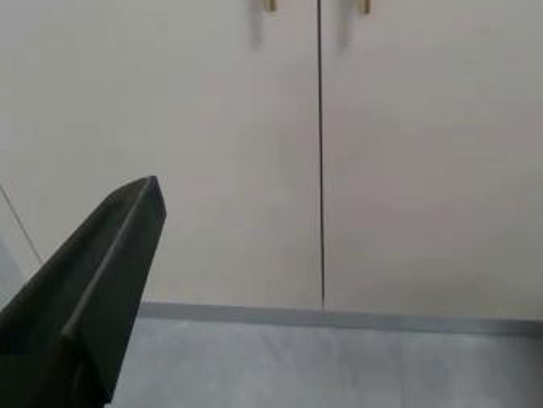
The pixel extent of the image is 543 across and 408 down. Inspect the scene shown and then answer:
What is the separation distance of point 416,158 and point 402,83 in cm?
10.0

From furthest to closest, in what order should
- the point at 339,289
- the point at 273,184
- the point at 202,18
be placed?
the point at 339,289 → the point at 273,184 → the point at 202,18

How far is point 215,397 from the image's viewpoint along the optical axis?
2.764 ft

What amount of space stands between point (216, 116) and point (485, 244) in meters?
0.379

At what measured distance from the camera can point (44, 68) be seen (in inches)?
22.46

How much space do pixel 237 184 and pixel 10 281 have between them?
38.6cm

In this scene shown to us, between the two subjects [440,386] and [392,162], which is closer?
[392,162]

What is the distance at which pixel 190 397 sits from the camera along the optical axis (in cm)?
84.7

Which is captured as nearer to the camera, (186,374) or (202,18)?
(202,18)

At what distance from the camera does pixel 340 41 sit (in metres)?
0.505

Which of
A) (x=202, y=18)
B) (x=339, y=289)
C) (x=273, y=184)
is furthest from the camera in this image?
(x=339, y=289)

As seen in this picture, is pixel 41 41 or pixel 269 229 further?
pixel 269 229

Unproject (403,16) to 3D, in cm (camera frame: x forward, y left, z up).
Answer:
(48.0, -12.3, 17.3)

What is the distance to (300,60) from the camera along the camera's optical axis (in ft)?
1.724

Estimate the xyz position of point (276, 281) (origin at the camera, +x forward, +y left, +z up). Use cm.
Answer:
(76.8, -0.8, -11.2)

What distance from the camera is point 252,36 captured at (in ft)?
1.690

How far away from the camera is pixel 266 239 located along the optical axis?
2.329ft

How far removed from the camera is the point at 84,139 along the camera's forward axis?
628 mm

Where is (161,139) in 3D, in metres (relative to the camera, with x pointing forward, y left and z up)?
(0.614, 0.123, 0.074)

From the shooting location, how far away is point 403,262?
0.709 m

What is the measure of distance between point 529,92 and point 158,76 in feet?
1.245

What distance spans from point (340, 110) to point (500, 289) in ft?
1.227

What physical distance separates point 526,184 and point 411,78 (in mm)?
199
